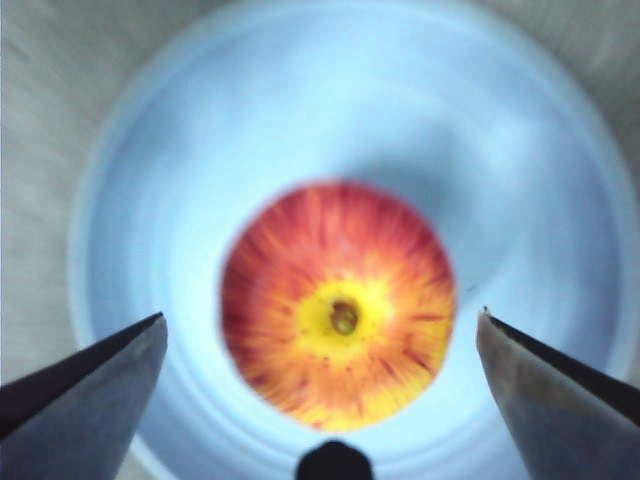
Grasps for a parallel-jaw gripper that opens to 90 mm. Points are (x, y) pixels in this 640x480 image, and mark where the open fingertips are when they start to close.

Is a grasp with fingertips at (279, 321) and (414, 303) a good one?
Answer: No

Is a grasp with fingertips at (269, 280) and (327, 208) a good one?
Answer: No

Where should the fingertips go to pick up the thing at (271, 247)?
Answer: [[220, 226], [468, 344]]

